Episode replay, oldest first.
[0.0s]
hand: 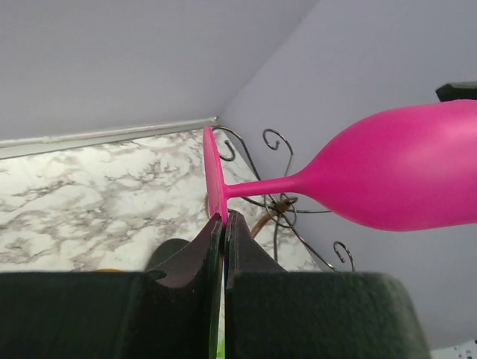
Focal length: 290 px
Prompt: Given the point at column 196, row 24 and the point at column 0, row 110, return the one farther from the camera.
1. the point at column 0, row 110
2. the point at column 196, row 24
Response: 2.

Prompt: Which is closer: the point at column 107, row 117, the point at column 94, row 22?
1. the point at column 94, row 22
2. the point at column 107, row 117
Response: 1.

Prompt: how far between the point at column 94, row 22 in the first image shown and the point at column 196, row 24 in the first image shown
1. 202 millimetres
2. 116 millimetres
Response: 1.

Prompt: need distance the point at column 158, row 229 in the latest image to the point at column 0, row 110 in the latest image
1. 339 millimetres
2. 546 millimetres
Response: 1.

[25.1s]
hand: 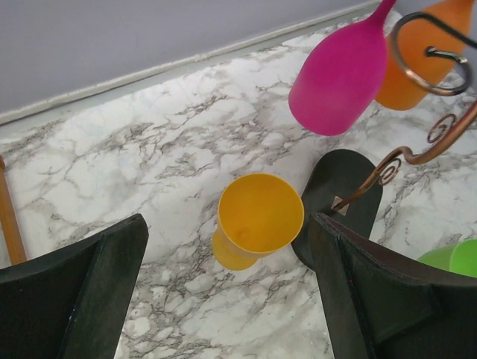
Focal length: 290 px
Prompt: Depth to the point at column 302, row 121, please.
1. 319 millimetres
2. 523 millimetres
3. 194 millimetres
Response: 1.

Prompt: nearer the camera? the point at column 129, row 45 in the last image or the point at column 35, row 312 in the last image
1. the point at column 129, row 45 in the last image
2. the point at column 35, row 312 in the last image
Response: 2.

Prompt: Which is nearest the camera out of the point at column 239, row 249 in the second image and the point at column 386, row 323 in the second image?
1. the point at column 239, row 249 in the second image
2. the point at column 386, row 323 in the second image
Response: 2.

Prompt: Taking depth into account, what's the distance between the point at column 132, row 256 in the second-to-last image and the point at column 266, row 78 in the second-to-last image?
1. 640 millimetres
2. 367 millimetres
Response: 1.

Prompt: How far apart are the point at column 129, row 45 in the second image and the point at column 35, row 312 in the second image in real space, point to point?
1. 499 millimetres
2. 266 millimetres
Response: 1.

